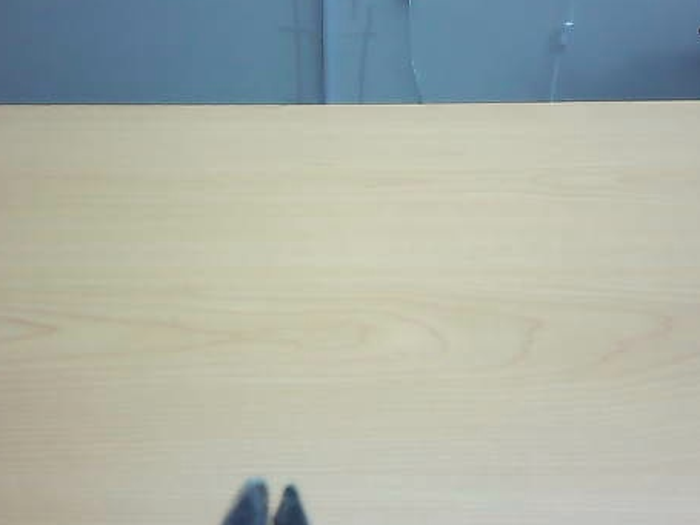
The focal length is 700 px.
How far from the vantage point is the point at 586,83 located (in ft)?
5.806

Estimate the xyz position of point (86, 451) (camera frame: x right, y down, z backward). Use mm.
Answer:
(-114, 82, -306)

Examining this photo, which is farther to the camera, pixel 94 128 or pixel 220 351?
pixel 94 128

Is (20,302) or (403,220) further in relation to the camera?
(403,220)

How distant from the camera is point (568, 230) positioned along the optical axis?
1.546ft

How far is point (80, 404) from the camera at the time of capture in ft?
1.088

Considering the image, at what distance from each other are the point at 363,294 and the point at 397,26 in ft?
4.702

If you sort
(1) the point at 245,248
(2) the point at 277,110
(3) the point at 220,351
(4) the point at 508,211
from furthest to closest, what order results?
(2) the point at 277,110
(4) the point at 508,211
(1) the point at 245,248
(3) the point at 220,351

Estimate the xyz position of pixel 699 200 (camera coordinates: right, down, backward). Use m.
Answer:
(0.251, -0.045, -0.507)

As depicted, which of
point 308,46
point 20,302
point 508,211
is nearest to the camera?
point 20,302

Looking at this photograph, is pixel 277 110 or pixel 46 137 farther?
pixel 277 110

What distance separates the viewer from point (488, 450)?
0.308 metres

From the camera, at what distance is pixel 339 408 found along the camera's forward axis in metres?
0.329

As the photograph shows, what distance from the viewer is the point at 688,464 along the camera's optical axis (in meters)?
0.302

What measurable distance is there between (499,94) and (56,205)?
147.0 centimetres

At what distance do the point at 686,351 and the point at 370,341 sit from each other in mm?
162

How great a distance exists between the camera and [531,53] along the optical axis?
173.3cm

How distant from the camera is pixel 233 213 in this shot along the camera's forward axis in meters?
0.495

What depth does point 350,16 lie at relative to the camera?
1.690 m

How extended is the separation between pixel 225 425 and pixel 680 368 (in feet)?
0.734

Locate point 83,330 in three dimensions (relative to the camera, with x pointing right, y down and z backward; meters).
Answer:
(-0.144, 0.037, -0.380)

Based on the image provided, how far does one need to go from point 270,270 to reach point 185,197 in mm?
123

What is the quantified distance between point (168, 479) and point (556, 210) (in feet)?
1.066
